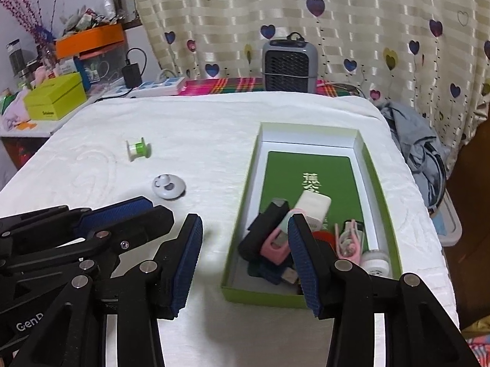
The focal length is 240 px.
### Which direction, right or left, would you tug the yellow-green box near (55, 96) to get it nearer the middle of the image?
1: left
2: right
2: right

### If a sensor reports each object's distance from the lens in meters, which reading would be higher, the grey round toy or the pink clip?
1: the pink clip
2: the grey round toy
2: the grey round toy

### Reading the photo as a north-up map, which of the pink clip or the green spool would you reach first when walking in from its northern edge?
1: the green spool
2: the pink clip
1: the green spool

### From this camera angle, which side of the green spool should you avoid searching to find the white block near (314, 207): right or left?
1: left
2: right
1: left

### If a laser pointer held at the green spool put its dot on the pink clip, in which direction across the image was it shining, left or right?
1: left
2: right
2: right

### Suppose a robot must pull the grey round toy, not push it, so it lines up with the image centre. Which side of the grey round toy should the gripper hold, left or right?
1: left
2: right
2: right

